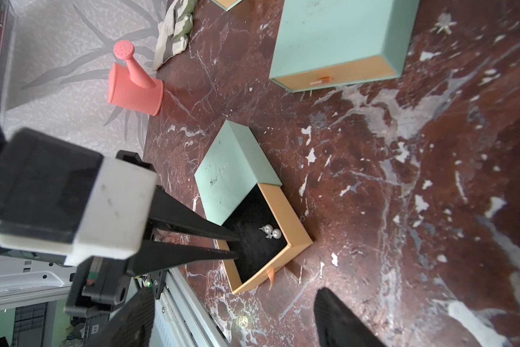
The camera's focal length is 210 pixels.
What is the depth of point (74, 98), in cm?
61.3
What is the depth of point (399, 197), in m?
0.137
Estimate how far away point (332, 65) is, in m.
0.147
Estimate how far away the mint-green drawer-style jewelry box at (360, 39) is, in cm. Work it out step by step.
Actual size ≈ 9.6 cm
Edges: (276, 39), (409, 39)
Size in pixels = 409 - 276 = 133 px
Distance = focal length × actual size / size in pixels = 210 × 9.6 / 133 = 15.2 cm
